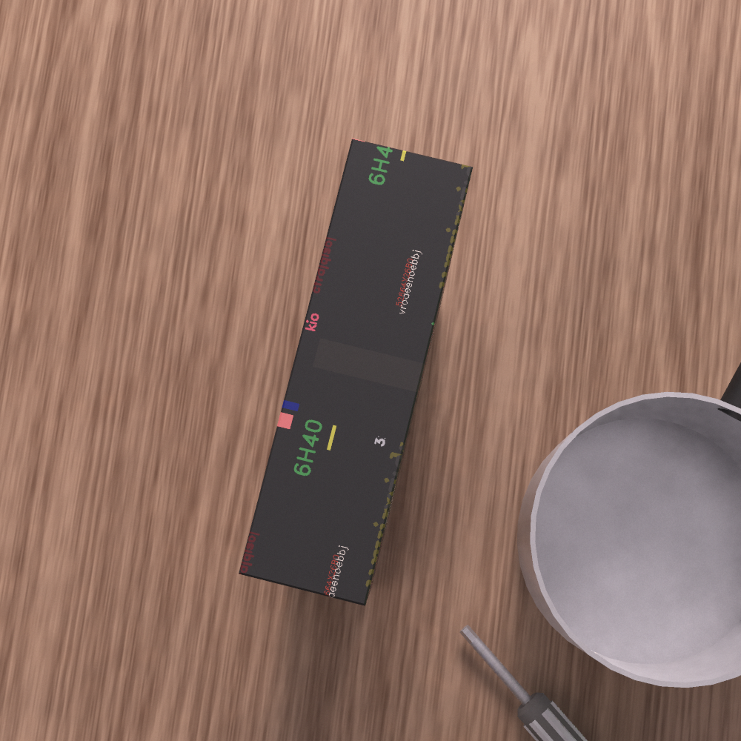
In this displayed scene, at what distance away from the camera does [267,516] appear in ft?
1.722

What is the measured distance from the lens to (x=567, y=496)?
0.824m

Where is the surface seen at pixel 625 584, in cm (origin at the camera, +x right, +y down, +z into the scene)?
(16.5, 13.8, 81.5)

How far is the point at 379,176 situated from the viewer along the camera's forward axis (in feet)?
1.791

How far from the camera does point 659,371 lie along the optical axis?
83.9 centimetres

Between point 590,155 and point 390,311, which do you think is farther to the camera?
point 590,155

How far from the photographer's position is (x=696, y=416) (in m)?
0.790

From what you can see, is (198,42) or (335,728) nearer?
(335,728)

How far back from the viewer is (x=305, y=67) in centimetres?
87.3

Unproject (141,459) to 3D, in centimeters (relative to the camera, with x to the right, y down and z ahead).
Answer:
(-15.1, 5.9, 83.4)

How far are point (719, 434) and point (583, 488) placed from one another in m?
0.093

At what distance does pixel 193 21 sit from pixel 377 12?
0.423 ft

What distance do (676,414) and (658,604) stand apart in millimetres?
124

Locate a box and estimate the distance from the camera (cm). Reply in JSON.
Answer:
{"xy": [357, 373], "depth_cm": 53.3}

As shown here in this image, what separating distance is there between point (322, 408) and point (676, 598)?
380mm

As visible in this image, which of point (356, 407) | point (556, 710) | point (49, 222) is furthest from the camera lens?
point (49, 222)

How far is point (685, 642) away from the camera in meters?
0.809

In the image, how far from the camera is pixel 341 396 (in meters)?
0.532
